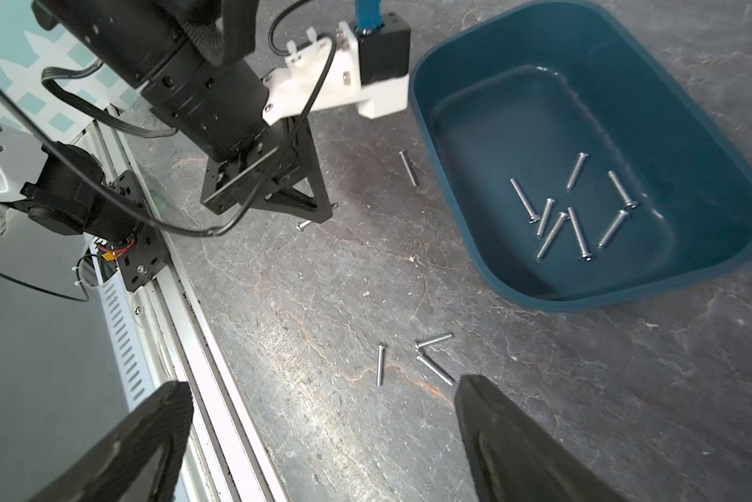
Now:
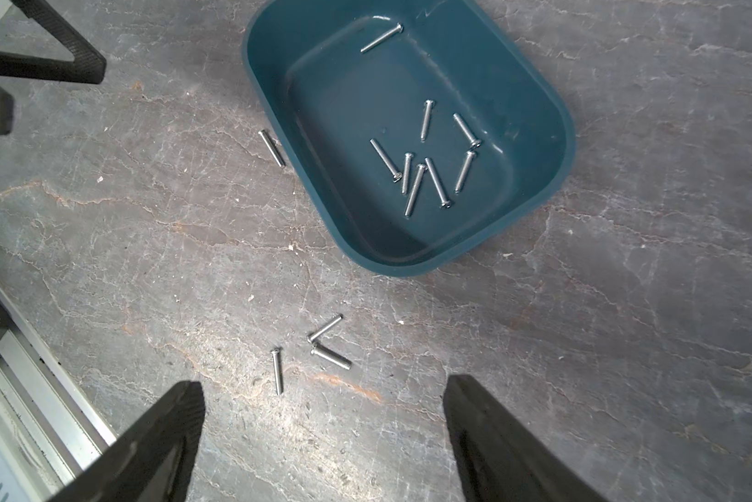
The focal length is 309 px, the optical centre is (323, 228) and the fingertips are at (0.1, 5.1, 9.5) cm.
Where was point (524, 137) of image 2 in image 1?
[695, 209]
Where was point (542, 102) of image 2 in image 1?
[730, 177]
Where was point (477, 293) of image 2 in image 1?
[607, 355]
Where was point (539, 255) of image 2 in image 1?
[694, 336]
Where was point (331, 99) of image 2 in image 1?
[475, 135]
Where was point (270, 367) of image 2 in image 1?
[373, 360]
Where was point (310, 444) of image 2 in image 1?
[400, 441]
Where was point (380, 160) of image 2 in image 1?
[518, 199]
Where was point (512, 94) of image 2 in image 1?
[688, 163]
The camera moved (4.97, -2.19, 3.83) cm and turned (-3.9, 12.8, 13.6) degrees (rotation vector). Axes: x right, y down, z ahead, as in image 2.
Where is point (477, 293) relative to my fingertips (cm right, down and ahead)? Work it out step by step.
Match in image 1: (607, 355)
Lens distortion: small
With the camera's turn undone = (607, 355) rotated by (3.9, -12.8, -13.6) degrees = (512, 263)
Parallax in x = 512 - 477 = 35 px
Pixels from centre = 512 - 323 = 189 px
Depth = (focal length * move right - pixels from centre * move ahead) / parallax = (309 * 4.97 - 189 * 3.83) / 35 = (1535.73 - 723.87) / 35 = 811.86 / 35 = 23.2 cm
Right of the camera ~ 11.6 cm
Down from the camera ~ 4.6 cm
Offset = (right, down, depth) - fingertips = (11.6, 4.6, 23.2) - (0.1, 5.1, 9.5) = (11.5, -0.5, 13.7) cm
Between the fingers? no
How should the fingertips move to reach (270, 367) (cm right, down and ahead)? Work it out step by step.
Match in image 1: (373, 360)
Lens distortion: small
With the camera's turn undone = (373, 360) rotated by (3.9, -12.8, -13.6) degrees = (330, 327)
Parallax in x = 330 - 270 = 60 px
Pixels from centre = 330 - 323 = 7 px
Depth = (focal length * move right - pixels from centre * move ahead) / parallax = (309 * 4.97 - 7 * 3.83) / 60 = (1535.73 - 26.81) / 60 = 1508.92 / 60 = 25.1 cm
Right of the camera ~ -4.3 cm
Down from the camera ~ 10.6 cm
Offset = (right, down, depth) - fingertips = (-4.3, 10.6, 25.1) - (0.1, 5.1, 9.5) = (-4.4, 5.5, 15.6) cm
Between the fingers? no
